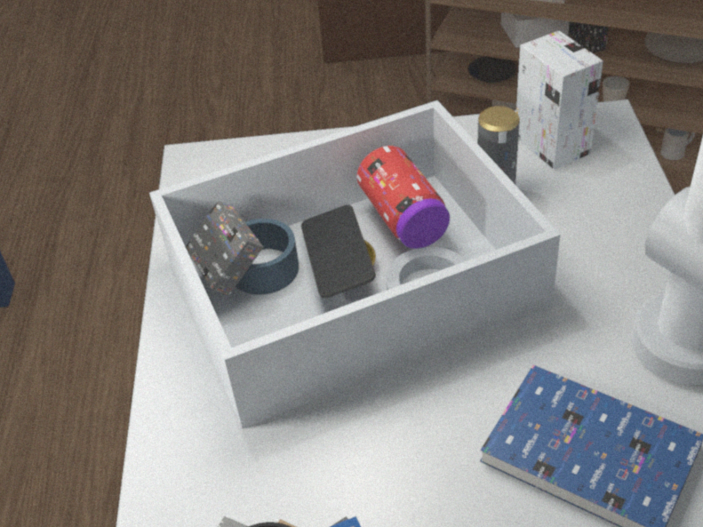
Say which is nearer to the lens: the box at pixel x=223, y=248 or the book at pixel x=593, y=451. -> the book
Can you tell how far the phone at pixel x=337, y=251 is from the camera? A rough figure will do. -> approximately 118 centimeters
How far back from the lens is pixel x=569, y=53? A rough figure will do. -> approximately 125 centimeters
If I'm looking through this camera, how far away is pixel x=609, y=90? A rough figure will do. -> approximately 265 centimeters
